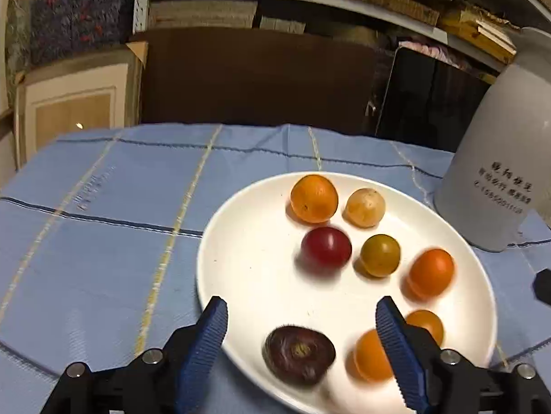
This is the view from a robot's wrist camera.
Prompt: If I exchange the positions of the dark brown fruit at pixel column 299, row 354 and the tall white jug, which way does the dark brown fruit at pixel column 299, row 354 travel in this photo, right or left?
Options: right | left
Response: right

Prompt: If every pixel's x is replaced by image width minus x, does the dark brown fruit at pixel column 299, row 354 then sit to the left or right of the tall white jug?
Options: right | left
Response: right

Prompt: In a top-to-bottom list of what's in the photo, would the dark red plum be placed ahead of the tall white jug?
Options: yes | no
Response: no

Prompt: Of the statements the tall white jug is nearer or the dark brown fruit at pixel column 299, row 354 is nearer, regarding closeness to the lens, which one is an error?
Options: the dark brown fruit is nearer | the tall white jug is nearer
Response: the tall white jug is nearer

